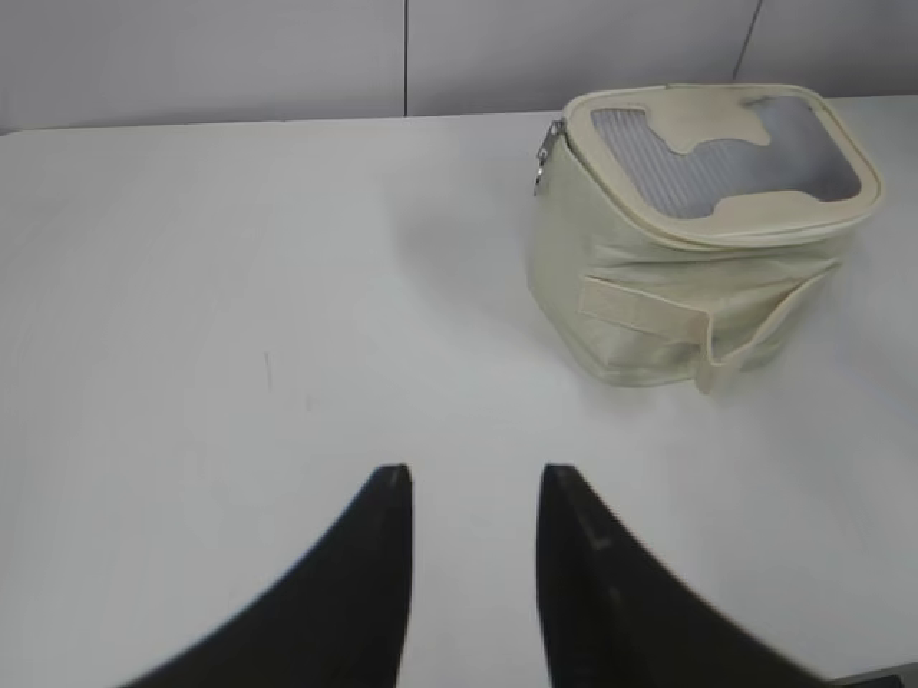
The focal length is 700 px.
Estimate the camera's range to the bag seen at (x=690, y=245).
The bag seen at (x=690, y=245) appears at a camera distance of 38.3 centimetres.
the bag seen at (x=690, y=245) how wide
The width of the bag seen at (x=690, y=245) is 19.5 centimetres.
